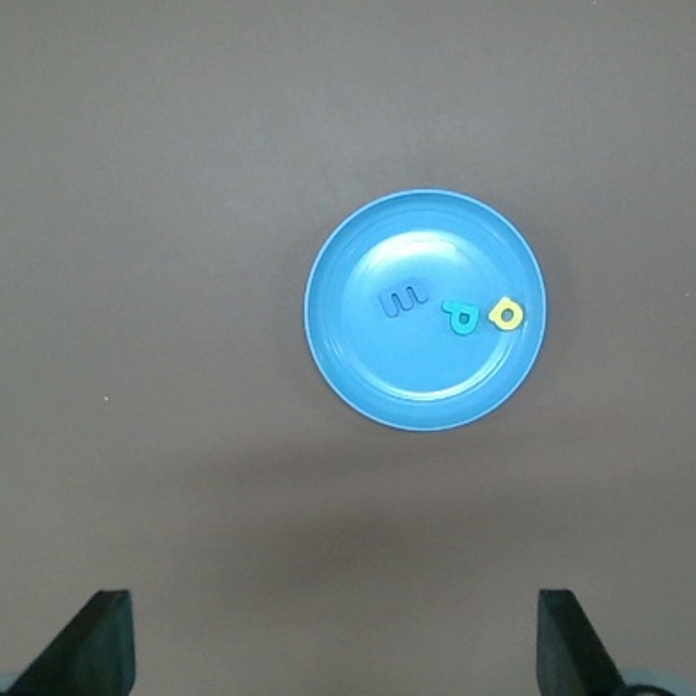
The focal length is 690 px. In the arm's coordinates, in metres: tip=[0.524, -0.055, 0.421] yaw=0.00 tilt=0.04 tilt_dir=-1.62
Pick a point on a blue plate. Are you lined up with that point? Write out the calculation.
Blue plate: at (424, 294)
Where the gripper would land: (370, 356)
Gap right in the picture ≈ 0.046 m
Gap up in the picture ≈ 0.051 m
Picture right, in the arm's axes = (cos(yaw), sin(yaw)) = (cos(0.00), sin(0.00)) = (1.000, 0.000)
Picture up, in the arm's axes = (-sin(yaw), cos(yaw)) = (0.000, 1.000)
Move = gap right · picture right + gap up · picture up = 0.046 · (1.000, 0.000) + 0.051 · (0.000, 1.000) = (0.046, 0.051) m
Target = tip + move = (0.524, -0.055) + (0.046, 0.051) = (0.570, -0.004) m
Length of the move = √(0.046² + 0.051²) = 0.069 m
Lined up (within 0.02 m)? 0.069 ≥ 0.02, so no
